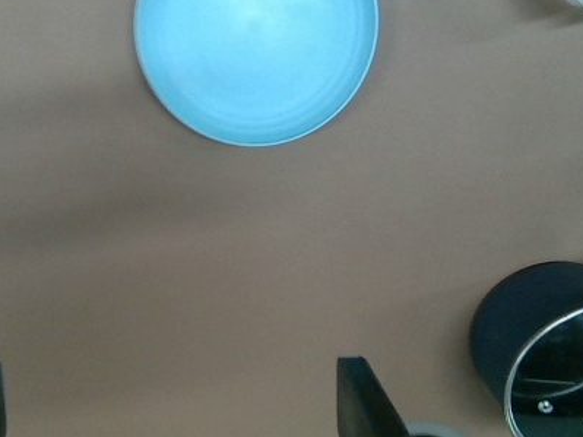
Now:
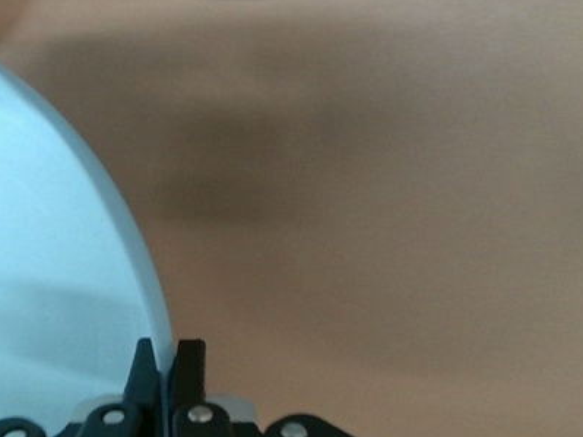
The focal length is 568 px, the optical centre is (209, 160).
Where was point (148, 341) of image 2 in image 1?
on the gripper
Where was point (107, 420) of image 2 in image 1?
on the gripper
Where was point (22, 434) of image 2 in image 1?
on the gripper
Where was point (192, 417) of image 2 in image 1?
on the gripper
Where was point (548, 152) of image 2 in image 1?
out of view
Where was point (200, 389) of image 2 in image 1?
on the gripper
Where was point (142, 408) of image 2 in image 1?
on the gripper
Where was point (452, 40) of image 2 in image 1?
out of view
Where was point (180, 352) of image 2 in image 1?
on the gripper
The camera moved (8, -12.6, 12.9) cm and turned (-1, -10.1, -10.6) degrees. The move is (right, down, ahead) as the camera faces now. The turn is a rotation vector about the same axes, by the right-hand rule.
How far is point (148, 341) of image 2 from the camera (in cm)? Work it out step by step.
Same point in image 1: it moves with the camera, so can't triangulate
Depth by eye ≈ 15.5 cm
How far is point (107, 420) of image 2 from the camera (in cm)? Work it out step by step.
Same point in image 1: it moves with the camera, so can't triangulate
Depth by eye ≈ 11.5 cm
